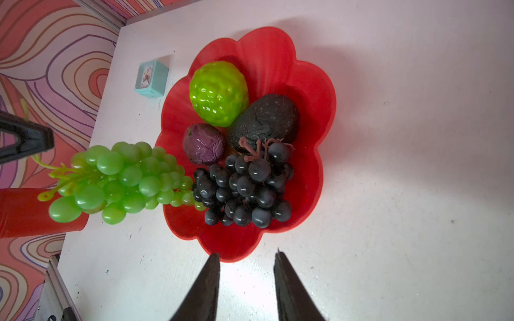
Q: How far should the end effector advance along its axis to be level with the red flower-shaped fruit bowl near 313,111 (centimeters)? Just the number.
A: 12.2
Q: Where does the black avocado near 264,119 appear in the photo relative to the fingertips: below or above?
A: Above
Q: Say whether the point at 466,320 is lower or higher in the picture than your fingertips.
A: Lower
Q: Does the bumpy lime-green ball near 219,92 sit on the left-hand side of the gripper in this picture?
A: Yes
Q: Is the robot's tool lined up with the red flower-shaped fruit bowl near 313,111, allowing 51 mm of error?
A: No
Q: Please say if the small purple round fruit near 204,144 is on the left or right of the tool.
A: left
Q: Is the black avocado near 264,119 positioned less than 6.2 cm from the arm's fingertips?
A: No
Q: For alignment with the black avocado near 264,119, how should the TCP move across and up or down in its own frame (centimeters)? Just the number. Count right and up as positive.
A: [1.4, 3.9]
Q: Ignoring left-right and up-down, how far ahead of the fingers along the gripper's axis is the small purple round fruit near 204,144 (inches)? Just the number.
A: 6.1
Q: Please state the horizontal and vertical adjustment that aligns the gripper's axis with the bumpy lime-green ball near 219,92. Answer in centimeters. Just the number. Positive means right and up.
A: [-3.8, 5.9]
